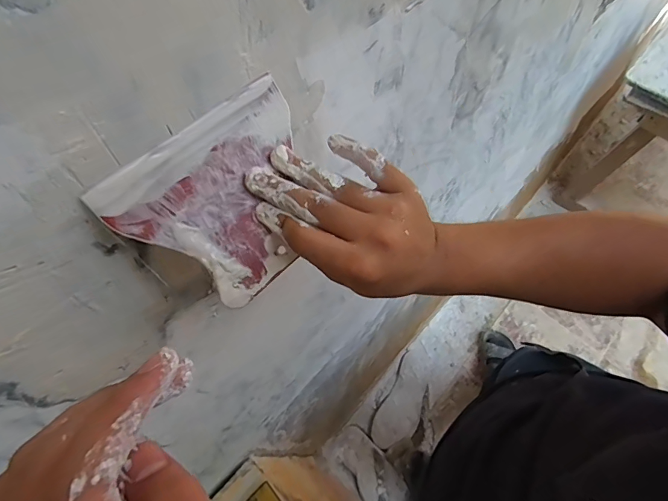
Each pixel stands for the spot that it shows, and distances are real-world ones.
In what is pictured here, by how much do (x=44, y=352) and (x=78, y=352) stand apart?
2.2 cm

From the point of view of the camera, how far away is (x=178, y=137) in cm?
23.3

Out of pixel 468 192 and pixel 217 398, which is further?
pixel 468 192

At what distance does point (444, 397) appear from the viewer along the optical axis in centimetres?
122.2

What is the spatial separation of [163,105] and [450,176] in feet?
1.700

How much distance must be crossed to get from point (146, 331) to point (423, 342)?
1.071m

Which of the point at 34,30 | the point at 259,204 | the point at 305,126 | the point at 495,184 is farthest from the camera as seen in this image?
the point at 495,184

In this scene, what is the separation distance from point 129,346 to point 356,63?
0.270 m

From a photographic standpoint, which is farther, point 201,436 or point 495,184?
point 495,184

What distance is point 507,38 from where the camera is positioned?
1.592 ft

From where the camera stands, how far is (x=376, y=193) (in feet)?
0.822

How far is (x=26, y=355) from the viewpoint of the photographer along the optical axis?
25.9 cm

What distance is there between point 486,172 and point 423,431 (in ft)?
2.573

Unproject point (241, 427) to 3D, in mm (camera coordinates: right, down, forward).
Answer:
(-119, 233, 590)

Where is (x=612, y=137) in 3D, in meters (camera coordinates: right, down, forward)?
(1.123, -0.453, 1.531)

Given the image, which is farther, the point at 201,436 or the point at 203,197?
the point at 201,436

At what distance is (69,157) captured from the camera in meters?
0.202

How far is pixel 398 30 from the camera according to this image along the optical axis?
1.046 feet

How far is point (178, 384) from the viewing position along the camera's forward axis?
0.166 m

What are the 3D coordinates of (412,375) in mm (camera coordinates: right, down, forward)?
(233, 361, 1228)

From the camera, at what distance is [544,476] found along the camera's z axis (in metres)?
0.298

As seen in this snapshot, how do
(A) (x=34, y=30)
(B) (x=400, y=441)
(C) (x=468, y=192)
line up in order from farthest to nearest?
(B) (x=400, y=441), (C) (x=468, y=192), (A) (x=34, y=30)

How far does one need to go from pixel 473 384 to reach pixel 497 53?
995 millimetres
